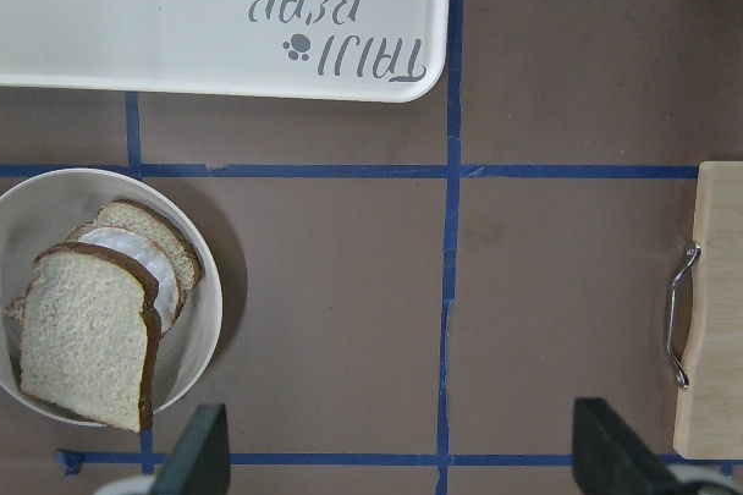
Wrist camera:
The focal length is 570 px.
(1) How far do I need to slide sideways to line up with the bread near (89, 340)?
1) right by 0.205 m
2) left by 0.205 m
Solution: 2)
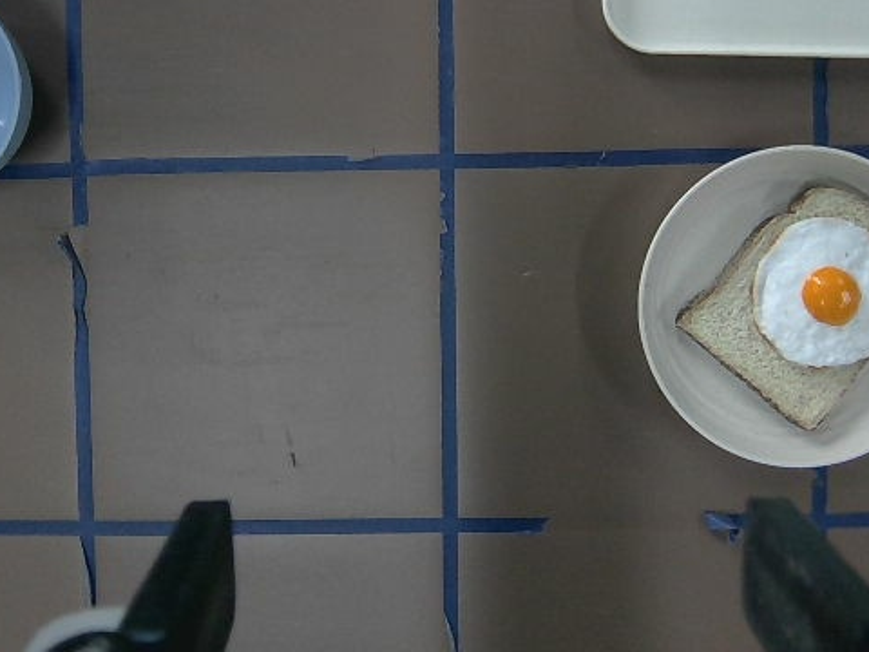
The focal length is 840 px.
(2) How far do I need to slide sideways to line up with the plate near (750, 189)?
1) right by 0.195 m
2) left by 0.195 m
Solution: 1)
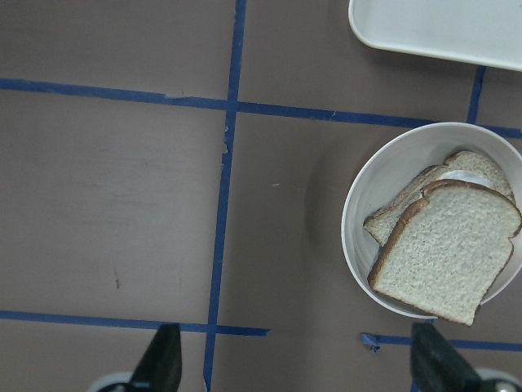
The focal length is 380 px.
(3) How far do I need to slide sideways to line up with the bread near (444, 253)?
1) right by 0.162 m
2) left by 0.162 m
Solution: 1)
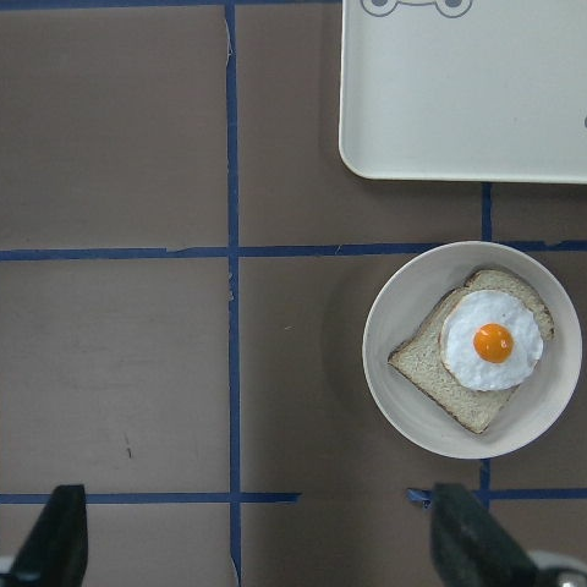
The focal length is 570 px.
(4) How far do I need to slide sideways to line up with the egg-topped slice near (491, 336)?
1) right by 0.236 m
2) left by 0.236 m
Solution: 1)
